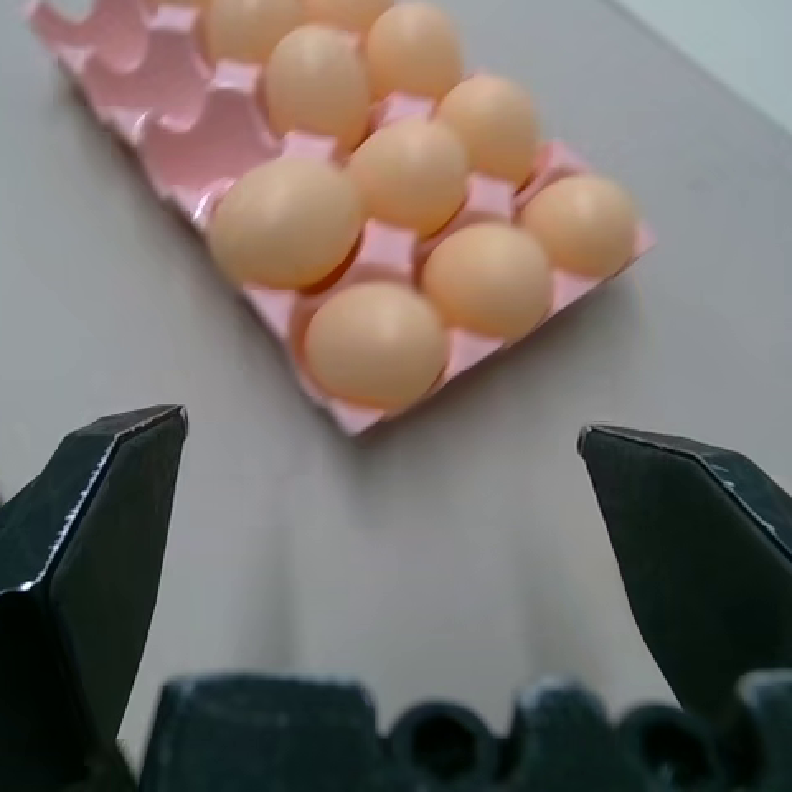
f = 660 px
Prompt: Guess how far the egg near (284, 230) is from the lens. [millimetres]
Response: 188 millimetres.

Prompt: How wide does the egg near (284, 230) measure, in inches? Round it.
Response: About 2 inches.

